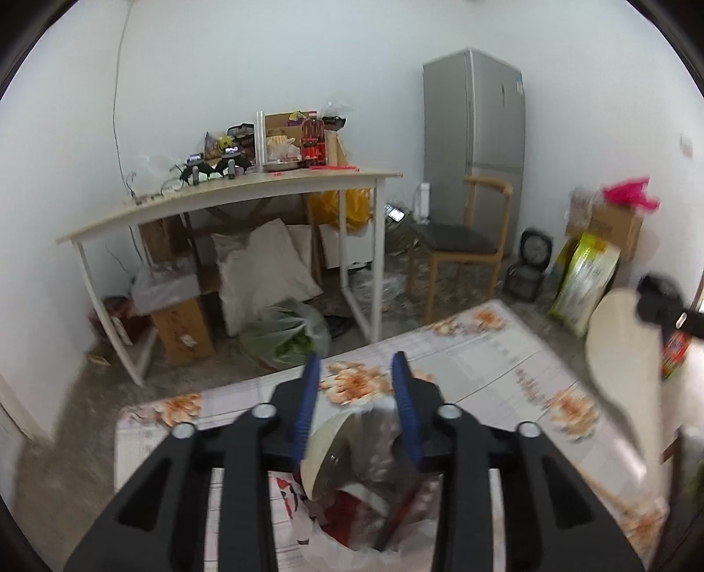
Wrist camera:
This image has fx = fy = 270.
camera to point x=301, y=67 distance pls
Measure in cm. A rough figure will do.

142 centimetres

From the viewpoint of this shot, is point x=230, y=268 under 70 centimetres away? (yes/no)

no

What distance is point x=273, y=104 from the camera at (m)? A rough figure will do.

1.52 metres

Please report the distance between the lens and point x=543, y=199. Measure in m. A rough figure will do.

1.60 metres

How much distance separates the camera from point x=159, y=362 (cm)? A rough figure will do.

102 centimetres

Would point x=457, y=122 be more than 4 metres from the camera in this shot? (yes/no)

no

